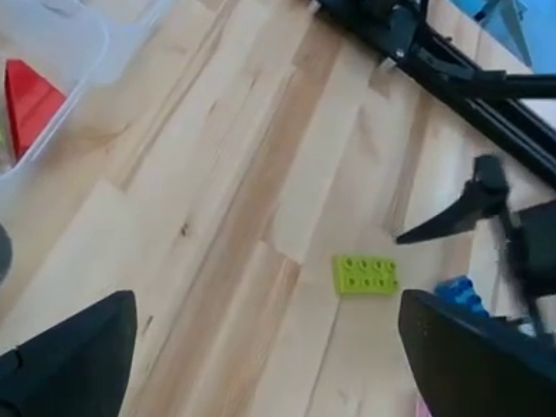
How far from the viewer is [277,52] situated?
47.3 centimetres

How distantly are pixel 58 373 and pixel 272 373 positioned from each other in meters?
0.303

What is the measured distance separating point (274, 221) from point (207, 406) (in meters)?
0.158

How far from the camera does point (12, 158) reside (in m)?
0.301

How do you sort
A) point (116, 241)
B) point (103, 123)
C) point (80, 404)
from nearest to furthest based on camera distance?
1. point (80, 404)
2. point (116, 241)
3. point (103, 123)

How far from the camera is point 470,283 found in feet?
1.497

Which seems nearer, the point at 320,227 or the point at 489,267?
the point at 320,227

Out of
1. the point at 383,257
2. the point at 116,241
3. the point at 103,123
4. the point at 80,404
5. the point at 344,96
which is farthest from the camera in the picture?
the point at 344,96

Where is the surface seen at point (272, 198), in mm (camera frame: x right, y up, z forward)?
(-6, 8, 405)

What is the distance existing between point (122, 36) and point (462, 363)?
385mm

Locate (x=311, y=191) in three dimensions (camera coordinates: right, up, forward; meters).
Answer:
(0.029, 0.015, 0.430)

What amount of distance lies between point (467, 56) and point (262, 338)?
49.5 cm

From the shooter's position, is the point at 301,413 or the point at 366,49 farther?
the point at 366,49

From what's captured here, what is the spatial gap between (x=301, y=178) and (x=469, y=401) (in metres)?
0.352

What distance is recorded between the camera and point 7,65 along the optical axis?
0.292 metres

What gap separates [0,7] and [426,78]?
0.444m

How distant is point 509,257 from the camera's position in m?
0.377

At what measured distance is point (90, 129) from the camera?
34.3 cm

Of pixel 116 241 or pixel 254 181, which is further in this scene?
pixel 254 181

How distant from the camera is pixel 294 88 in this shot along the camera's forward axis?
466 millimetres

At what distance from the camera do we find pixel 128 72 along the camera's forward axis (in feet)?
1.237

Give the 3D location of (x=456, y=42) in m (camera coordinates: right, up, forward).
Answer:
(0.234, 0.219, 0.644)

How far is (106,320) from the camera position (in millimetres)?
80
